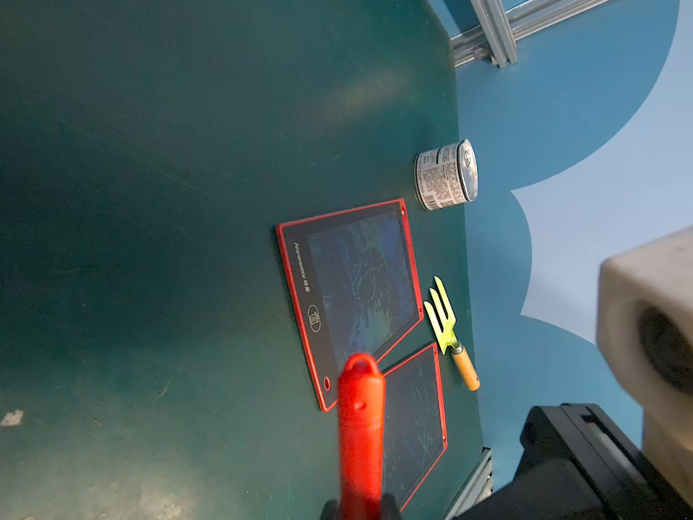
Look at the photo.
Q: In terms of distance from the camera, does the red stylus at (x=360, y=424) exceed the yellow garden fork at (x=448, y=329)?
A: No.
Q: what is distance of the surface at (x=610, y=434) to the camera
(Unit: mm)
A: 113 millimetres.
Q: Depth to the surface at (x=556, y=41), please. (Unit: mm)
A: 599 millimetres.
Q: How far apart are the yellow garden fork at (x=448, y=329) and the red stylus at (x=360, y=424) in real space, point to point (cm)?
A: 46.7 centimetres.
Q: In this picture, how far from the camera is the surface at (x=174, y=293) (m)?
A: 0.193 metres.
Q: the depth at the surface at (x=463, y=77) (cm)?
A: 66.9 centimetres.
